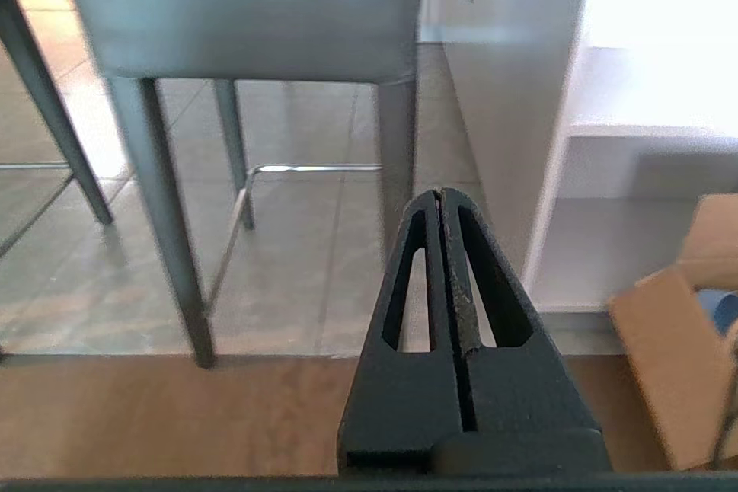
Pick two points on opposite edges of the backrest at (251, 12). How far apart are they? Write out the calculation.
Real size ≈ 38.1 cm
Edges: (80, 12), (416, 12)
Size in pixels = 416 - 80 = 336 px
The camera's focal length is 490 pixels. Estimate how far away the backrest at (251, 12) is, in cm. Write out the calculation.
Depth = focal length × real size / size in pixels = 490 × 38.1 / 336 = 55.6 cm
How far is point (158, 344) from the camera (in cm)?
94.5
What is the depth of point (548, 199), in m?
0.73
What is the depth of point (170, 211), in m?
0.72
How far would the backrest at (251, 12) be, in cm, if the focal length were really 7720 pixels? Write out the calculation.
Depth = focal length × real size / size in pixels = 7720 × 38.1 / 336 = 875.4 cm
